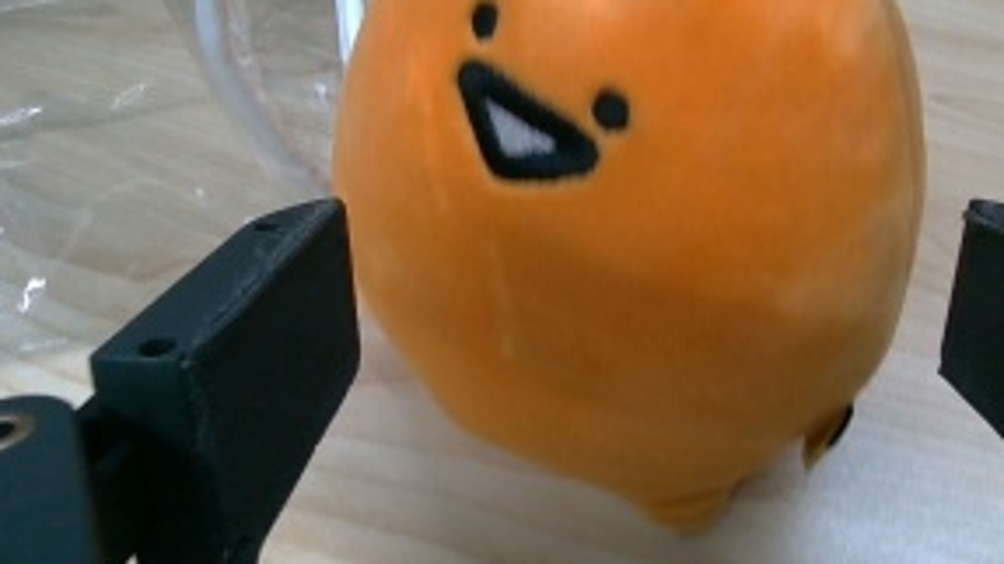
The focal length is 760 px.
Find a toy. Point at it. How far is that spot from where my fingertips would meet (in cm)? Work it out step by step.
Where the fingertips would meet: at (649, 261), depth ≈ 11.2 cm
Toy: at (638, 148), depth ≈ 10.6 cm
Ahead = object depth - fingertip depth = 10.6 - 11.2 = -0.6 cm
Right of the fingertips ≈ -0.2 cm
Down from the fingertips ≈ -1.6 cm
Total distance = sqrt(ahead^2 + right^2 + down^2) = sqrt((-0.6)^2 + (-0.2)^2 + (-1.6)^2) = 1.7 cm
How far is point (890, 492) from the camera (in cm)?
18.4
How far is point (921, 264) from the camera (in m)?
0.226
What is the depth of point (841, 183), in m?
0.104
